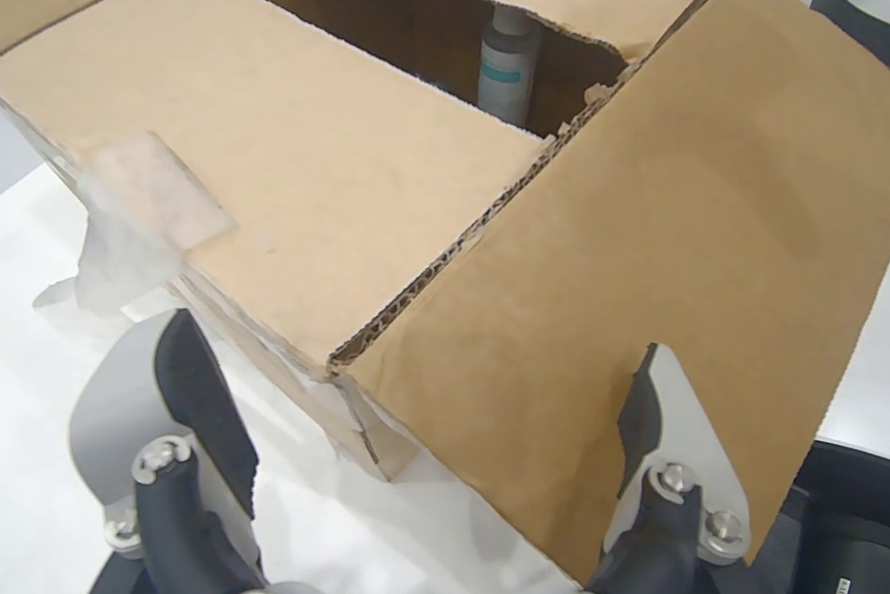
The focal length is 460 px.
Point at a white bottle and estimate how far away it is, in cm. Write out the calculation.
Pixel: (507, 70)
Edges: (479, 61), (534, 71)
Span in the image = sqrt((534 - 479)^2 + (71 - 61)^2) = 56 px
Physical span ≈ 3.8 cm
Distance from the camera = focal length * physical span / span in the image = 460 * 3.8 / 56 = 31.2 cm
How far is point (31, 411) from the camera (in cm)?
28.4
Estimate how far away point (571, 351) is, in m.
0.137
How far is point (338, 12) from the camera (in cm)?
31.9
